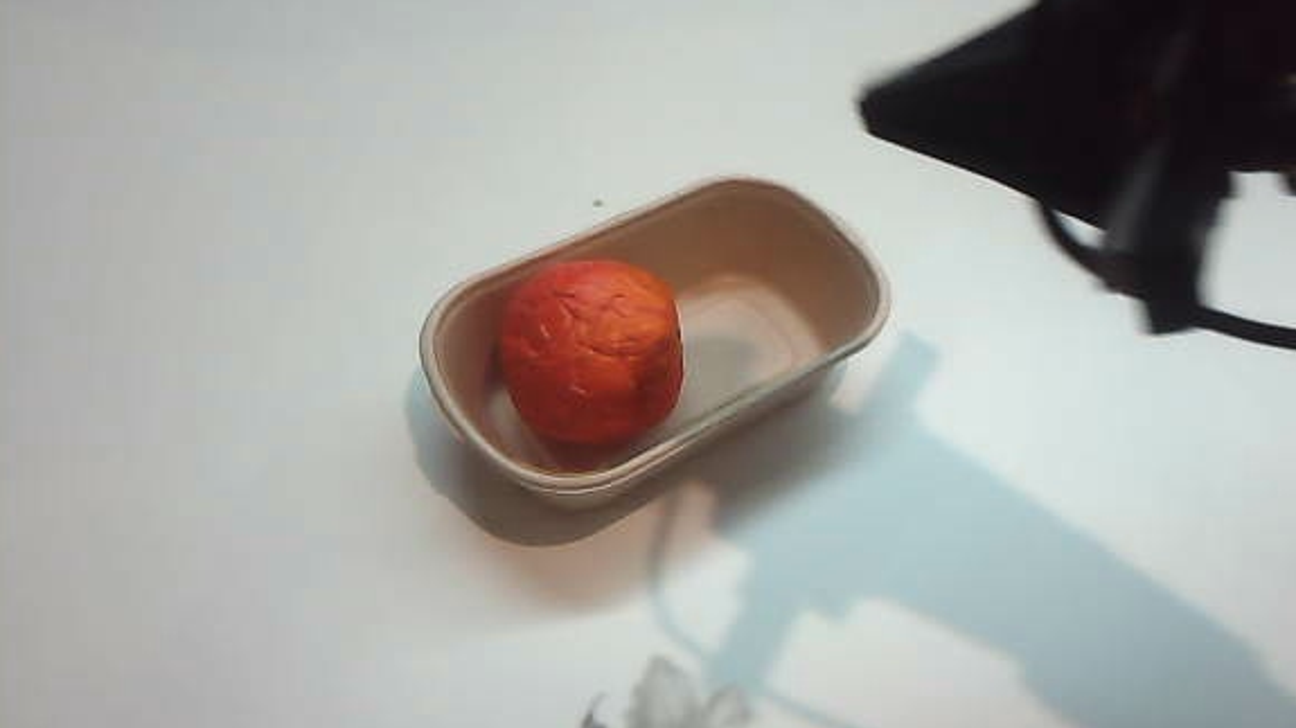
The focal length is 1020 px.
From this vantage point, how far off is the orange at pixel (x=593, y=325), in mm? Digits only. 377
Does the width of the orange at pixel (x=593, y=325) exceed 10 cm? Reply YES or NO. NO
